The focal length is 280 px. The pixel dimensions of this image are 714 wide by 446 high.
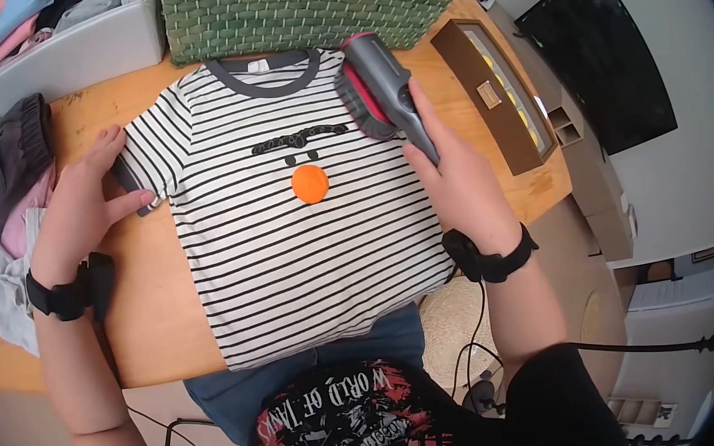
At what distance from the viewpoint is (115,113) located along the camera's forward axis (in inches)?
9.05

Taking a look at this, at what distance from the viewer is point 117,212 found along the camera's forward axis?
199 millimetres

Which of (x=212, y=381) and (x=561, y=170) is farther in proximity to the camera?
(x=561, y=170)

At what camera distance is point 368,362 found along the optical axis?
0.360m

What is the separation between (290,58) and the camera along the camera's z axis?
1.058ft

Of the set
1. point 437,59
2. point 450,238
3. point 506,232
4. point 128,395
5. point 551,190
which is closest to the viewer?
point 506,232

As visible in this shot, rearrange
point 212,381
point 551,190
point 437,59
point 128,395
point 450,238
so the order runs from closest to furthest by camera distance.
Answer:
point 450,238 → point 212,381 → point 437,59 → point 551,190 → point 128,395

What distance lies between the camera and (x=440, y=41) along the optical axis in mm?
433

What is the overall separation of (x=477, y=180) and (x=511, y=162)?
11.16 inches

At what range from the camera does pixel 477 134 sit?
442mm

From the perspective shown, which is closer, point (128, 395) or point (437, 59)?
point (437, 59)

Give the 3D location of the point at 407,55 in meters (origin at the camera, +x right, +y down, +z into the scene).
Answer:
(0.096, -0.295, 0.431)

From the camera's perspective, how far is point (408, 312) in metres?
0.507

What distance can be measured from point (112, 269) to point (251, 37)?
0.308 metres

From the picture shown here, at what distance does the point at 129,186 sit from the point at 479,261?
384 millimetres

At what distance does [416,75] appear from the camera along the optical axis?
43.2 centimetres

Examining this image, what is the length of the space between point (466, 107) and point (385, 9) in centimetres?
23.9

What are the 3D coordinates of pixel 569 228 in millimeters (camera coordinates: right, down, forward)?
(1421, 65, 1468)

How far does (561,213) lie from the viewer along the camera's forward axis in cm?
136.5

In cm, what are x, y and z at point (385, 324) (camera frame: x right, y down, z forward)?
(5.2, 17.9, 47.3)

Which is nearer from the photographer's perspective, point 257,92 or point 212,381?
point 257,92

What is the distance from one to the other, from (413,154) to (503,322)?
227 mm

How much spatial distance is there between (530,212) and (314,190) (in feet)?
1.448
